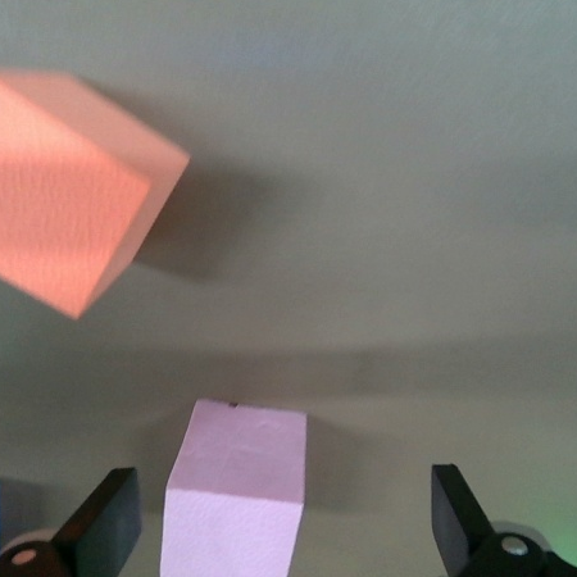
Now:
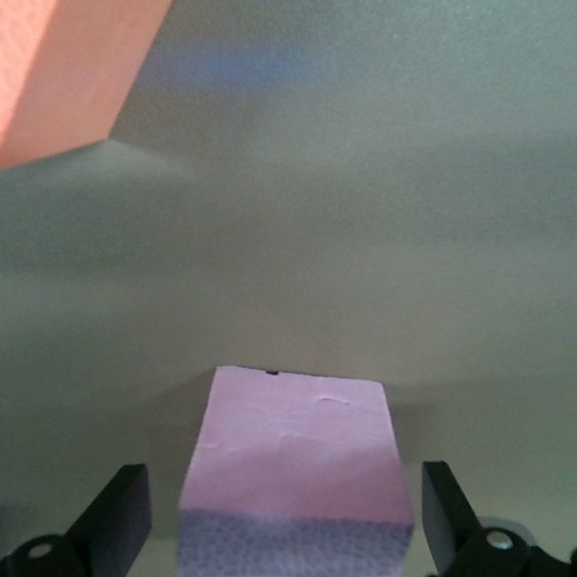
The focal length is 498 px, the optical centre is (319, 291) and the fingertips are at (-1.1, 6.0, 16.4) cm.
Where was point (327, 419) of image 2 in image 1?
[263, 438]
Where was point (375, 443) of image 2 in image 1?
[291, 454]
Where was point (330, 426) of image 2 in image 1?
[264, 443]
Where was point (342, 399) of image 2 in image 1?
[276, 425]
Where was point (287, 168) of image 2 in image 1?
[246, 277]
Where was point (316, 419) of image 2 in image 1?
[256, 438]
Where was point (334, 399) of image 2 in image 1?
[270, 425]
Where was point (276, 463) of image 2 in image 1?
[226, 466]
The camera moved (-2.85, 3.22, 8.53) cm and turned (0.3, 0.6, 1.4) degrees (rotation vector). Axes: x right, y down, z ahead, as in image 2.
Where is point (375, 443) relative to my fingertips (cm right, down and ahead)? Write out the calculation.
Match in image 1: (291, 454)
Lens distortion: small
Without the rotation = (291, 454) rotated by (-0.3, -0.6, -1.4) degrees = (290, 458)
Disparity in x = 290 - 375 = -85 px
Pixels from centre = 290 - 319 = -29 px
Depth = (focal length * move right - pixels from centre * move ahead) / disparity = (498 * (-2.85) - (-29) * 8.53) / (-85) = (-1419.3 - (-247.37)) / (-85) = -1171.93 / (-85) = 13.8 cm
Right of the camera = (x - centre x) * depth / focal length = (375 - 319) * 13.8 / 498 = 1.6 cm
Down from the camera = (y - centre y) * depth / focal length = (443 - 291) * 13.8 / 498 = 4.2 cm
Offset = (right, down, depth) - fingertips = (1.6, 4.2, 13.8) - (-1.1, 6.0, 16.4) = (2.7, -1.8, -2.6) cm
Between the fingers? no
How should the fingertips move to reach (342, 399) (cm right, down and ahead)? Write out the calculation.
Match in image 1: (276, 425)
Lens distortion: small
Without the rotation = (276, 425) rotated by (-0.3, -0.6, -1.4) degrees = (274, 429)
Disparity in x = 274 - 342 = -68 px
Pixels from centre = 274 - 319 = -45 px
Depth = (focal length * move right - pixels from centre * move ahead) / disparity = (498 * (-2.85) - (-45) * 8.53) / (-68) = (-1419.3 - (-383.85)) / (-68) = -1035.45 / (-68) = 15.2 cm
Right of the camera = (x - centre x) * depth / focal length = (342 - 319) * 15.2 / 498 = 0.7 cm
Down from the camera = (y - centre y) * depth / focal length = (399 - 291) * 15.2 / 498 = 3.3 cm
Offset = (right, down, depth) - fingertips = (0.7, 3.3, 15.2) - (-1.1, 6.0, 16.4) = (1.8, -2.7, -1.2) cm
Between the fingers? no
